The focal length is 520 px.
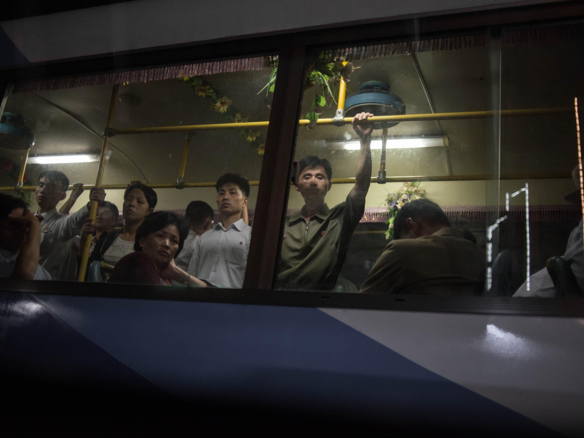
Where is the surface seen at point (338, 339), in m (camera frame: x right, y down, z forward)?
(0.16, 0.40, 1.76)

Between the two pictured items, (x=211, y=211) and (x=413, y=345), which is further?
(x=211, y=211)

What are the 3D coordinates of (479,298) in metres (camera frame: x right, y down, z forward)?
(0.61, 0.26, 1.72)

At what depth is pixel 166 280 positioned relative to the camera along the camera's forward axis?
84.1 inches

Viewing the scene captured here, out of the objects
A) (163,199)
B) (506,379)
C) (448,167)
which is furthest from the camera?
(163,199)

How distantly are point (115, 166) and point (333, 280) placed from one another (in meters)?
1.20

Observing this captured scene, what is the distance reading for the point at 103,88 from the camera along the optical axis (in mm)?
2569

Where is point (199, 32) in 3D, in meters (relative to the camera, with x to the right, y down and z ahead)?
(-0.42, -0.85, 2.39)

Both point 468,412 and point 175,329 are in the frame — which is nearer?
point 468,412

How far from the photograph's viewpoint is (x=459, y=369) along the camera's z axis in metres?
1.63

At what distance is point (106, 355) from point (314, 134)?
1.20 meters

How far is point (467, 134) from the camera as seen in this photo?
6.55ft

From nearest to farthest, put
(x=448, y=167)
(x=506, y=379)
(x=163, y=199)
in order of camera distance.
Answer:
(x=506, y=379)
(x=448, y=167)
(x=163, y=199)

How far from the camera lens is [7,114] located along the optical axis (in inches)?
104

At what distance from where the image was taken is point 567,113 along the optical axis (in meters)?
1.92

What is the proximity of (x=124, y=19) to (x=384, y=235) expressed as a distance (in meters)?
1.67

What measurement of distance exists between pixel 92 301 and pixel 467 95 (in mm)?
1696

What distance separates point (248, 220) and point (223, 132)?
447 mm

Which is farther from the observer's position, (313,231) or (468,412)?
(313,231)

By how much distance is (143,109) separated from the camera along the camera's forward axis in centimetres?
251

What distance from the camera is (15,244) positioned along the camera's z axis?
245 cm

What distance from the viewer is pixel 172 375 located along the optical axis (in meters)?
1.92

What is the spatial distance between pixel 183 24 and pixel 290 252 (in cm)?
122
